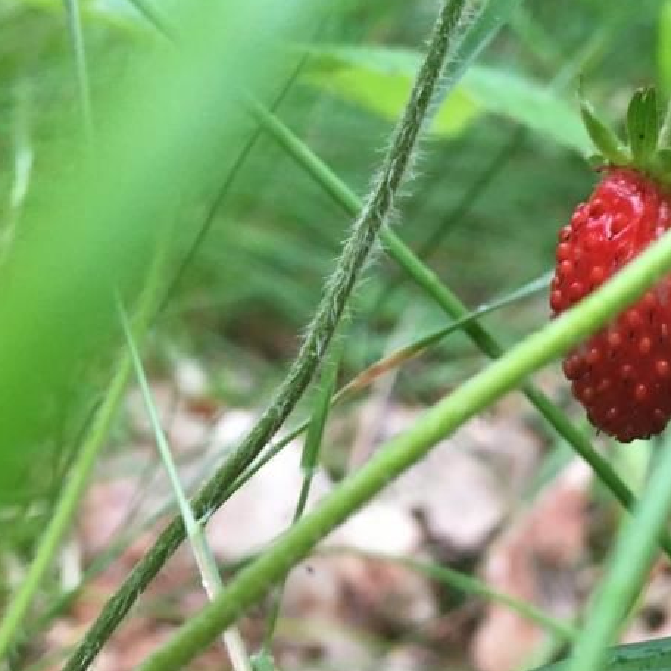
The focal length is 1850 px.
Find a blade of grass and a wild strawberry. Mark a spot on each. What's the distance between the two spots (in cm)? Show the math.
Blade of grass: pixel (492, 353), depth ≈ 10.9 cm
Wild strawberry: pixel (667, 311), depth ≈ 10.3 cm
Gap across the image ≈ 1.0 cm
Depth gap = 10.9 − 10.3 = 0.6 cm
Distance = √(gap across the image² + depth gap²) = √(1.0² + 0.6²) = 1.2 cm
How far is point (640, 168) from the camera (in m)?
0.107
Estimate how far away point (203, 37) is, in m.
0.063
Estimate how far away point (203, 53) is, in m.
0.063
